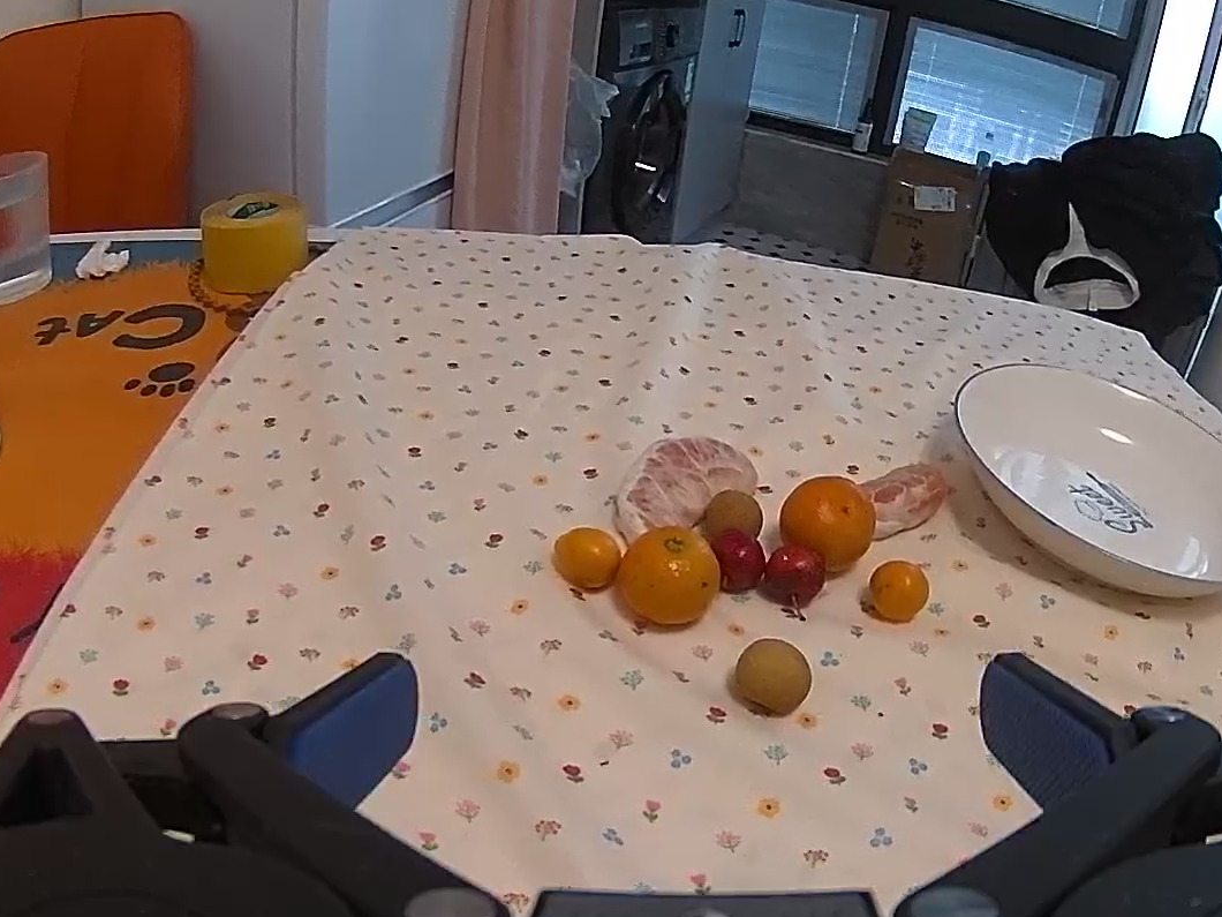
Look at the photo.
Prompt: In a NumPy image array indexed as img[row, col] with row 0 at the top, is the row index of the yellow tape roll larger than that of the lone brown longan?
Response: no

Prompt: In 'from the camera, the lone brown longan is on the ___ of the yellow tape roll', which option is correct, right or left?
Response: right

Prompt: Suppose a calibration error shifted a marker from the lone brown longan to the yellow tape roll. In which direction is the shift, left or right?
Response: left

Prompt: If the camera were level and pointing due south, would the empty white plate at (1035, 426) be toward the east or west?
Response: west

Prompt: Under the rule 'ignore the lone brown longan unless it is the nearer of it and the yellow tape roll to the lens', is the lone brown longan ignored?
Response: no

